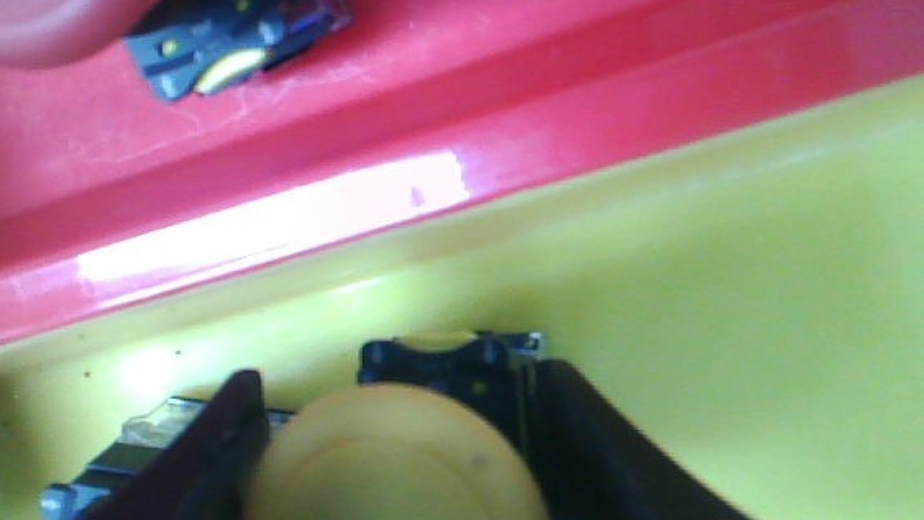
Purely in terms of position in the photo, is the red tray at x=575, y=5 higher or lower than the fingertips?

In the photo, the red tray at x=575, y=5 appears higher than the fingertips.

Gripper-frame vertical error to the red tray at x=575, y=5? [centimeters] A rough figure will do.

Move the gripper 5 cm up.

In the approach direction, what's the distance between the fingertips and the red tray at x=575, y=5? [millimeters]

Around 59 mm to go.

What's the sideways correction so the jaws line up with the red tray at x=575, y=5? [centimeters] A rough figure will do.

Looks like 3 cm to the right.

